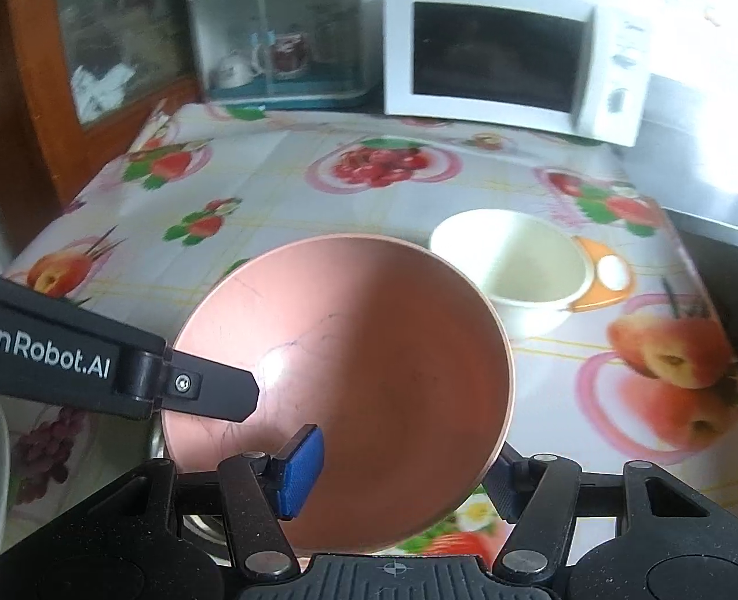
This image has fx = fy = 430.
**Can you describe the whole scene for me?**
A robot gripper is in front of a large pinkish bowl on a table covered with a colourful printed cloth. Behind the bowl is a smaller cream-coloured bowl with an orange handle. A white microwave and a glass-fronted cabinet stand at the back.

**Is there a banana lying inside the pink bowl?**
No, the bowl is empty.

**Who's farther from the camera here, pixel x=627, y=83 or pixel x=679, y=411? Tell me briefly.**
Pixel x=627, y=83 is the farther one.

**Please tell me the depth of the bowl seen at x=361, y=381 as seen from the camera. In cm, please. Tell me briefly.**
15.0 cm or so.

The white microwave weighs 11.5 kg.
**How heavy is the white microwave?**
11.5 kg

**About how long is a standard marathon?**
About 42.2 kilometres

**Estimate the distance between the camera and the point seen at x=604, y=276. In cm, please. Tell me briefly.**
Depth: 26.8 cm.

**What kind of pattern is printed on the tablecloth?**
Fruits with green leaves

